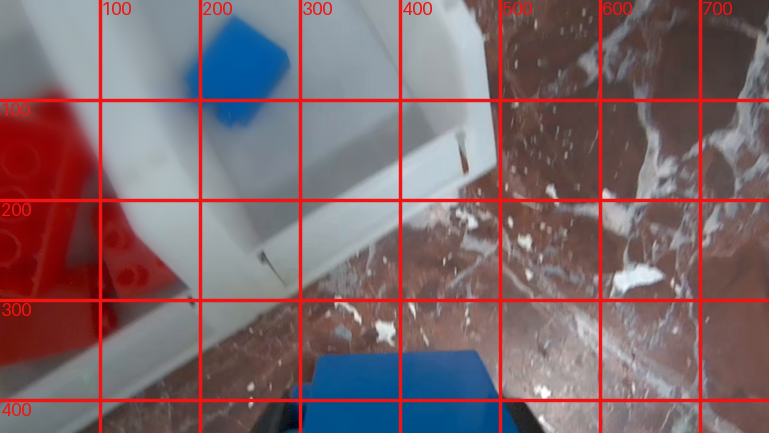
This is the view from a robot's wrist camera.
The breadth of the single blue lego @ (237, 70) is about 3.5 cm.
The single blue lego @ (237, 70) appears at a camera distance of 21.1 cm.
